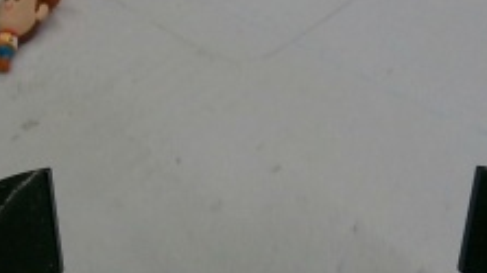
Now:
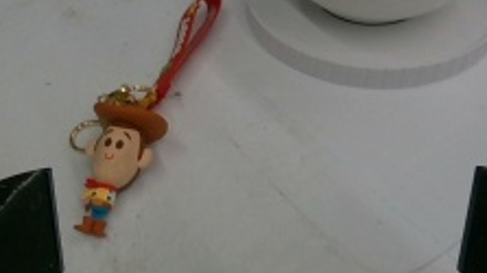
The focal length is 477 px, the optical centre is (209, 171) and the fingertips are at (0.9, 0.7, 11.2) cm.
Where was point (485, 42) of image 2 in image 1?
out of view
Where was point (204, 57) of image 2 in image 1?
out of view
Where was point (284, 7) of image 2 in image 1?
out of view
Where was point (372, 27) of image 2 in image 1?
out of view
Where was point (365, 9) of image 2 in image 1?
out of view
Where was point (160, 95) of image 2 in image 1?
out of view
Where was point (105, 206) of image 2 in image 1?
[8, 46]
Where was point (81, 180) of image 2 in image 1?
out of view
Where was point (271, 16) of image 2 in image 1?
out of view
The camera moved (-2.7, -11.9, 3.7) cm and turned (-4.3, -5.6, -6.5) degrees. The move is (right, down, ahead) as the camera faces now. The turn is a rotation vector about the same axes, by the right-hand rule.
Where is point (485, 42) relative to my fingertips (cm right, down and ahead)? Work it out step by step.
In image 1: out of view, so can't triangulate
Estimated depth ≈ 27.5 cm
Right of the camera ≈ 16.1 cm
Down from the camera ≈ -7.5 cm
From the fingertips = (right, down, depth) − fingertips = (16.1, -7.5, 27.5) − (0.9, 0.7, 11.2) = (15.2, -8.2, 16.3) cm
Is that point where the fingertips would close? no
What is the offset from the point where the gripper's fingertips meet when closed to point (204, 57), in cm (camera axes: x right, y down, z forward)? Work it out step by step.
In image 1: out of view, so can't triangulate
Estimated depth ≈ 30.7 cm
Right of the camera = (x − centre x) × depth ÷ focal length = (204 − 209) × 30.7 ÷ 477 = -0.3 cm
Down from the camera = (y − centre y) × depth ÷ focal length = (57 − 171) × 30.7 ÷ 477 = -7.3 cm
From the fingertips = (right, down, depth) − fingertips = (-0.3, -7.3, 30.7) − (0.9, 0.7, 11.2) = (-1.2, -8.0, 19.5) cm
Is that point where the fingertips would close? no
